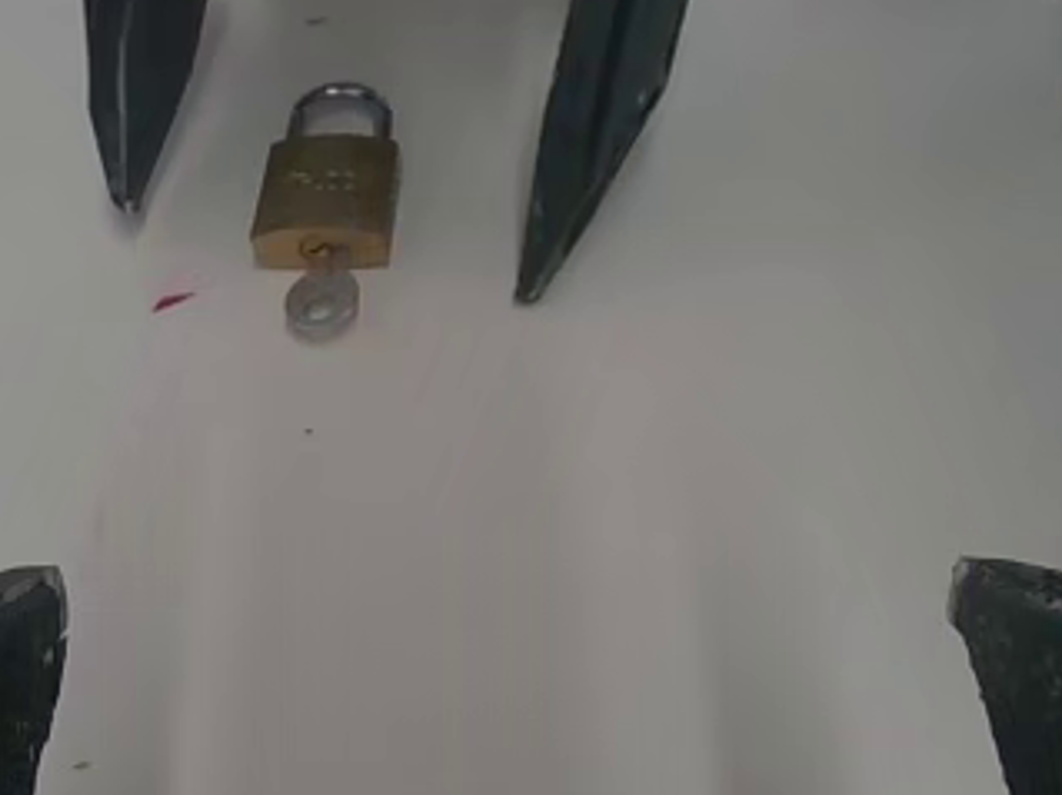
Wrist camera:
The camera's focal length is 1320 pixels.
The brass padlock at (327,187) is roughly 2.2 centimeters across.
